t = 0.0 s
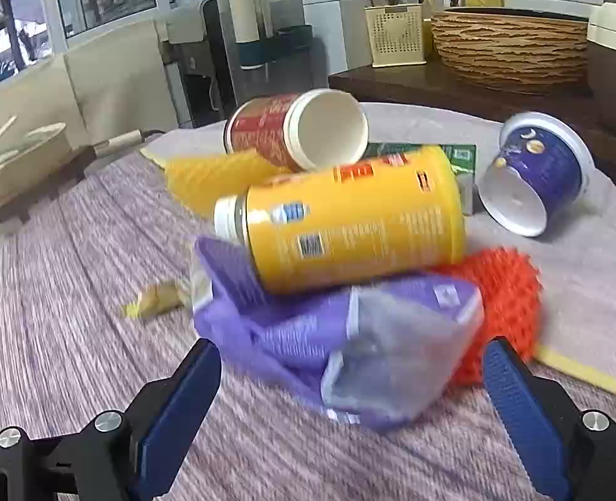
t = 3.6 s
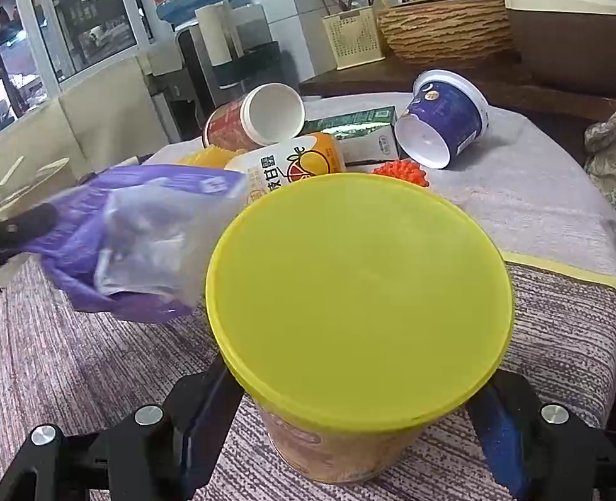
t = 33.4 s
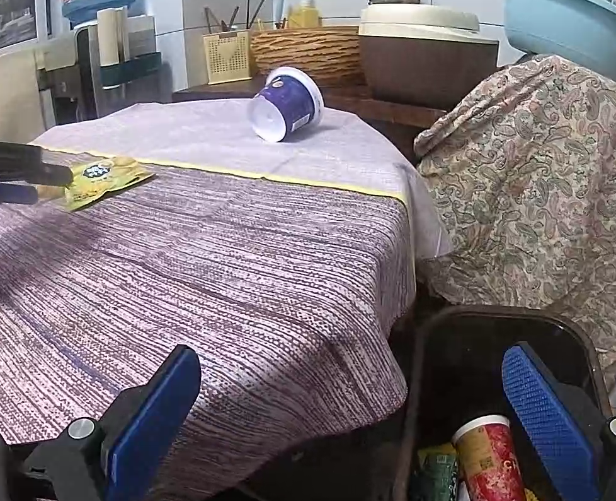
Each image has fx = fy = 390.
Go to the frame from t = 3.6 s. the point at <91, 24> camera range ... 42 inches
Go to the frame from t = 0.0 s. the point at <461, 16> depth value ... 21 inches
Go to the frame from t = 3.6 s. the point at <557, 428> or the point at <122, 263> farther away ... the point at <122, 263>
